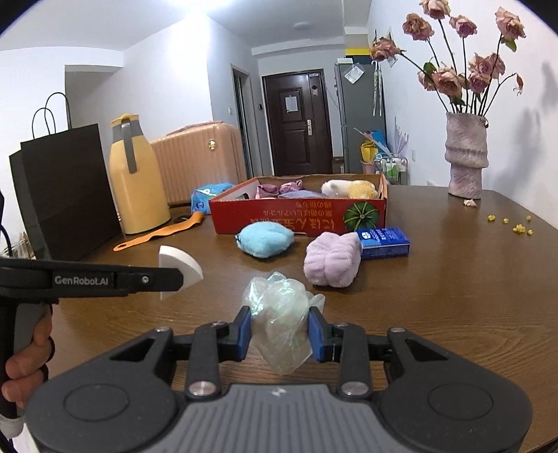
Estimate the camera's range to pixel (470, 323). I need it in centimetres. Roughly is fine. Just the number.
21

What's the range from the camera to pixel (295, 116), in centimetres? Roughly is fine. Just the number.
441

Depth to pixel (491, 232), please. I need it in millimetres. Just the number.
375

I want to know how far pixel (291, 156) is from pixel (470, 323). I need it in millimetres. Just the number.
4940

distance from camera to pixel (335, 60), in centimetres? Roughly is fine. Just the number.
370

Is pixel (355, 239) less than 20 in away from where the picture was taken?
Yes.

